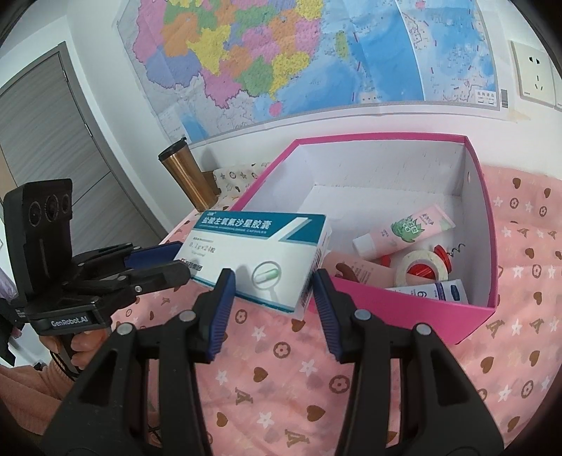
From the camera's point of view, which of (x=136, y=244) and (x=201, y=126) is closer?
(x=201, y=126)

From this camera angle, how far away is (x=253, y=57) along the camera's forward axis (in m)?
0.317

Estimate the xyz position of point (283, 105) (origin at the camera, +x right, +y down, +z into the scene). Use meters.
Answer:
(0.021, -0.216, 0.367)

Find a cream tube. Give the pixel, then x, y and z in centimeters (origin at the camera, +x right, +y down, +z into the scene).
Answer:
[404,230], at (16.0, 1.2, 22.8)

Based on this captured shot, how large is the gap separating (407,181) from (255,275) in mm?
296

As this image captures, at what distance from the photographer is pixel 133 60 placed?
18.49 inches

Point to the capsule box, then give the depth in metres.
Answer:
(260, 260), 0.128 metres

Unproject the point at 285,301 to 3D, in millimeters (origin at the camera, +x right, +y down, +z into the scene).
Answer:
(6, 42, 107)

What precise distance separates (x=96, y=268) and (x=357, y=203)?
36.3 cm

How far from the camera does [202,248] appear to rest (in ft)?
0.515

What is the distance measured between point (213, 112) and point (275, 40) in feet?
0.848

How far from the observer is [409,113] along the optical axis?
0.248 m

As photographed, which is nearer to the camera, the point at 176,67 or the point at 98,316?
the point at 98,316

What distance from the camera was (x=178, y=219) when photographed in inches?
49.88

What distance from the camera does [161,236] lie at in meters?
1.432

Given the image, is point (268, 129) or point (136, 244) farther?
point (136, 244)

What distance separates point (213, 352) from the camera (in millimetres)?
67

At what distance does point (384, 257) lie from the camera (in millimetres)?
231

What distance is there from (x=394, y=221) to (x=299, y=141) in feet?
0.681
